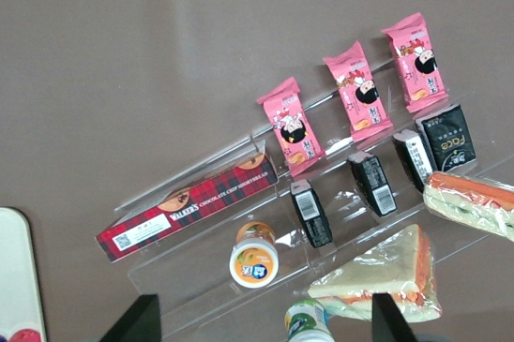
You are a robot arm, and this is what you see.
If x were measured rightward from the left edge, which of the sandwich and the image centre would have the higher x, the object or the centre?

the object

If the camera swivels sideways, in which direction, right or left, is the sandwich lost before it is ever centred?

left

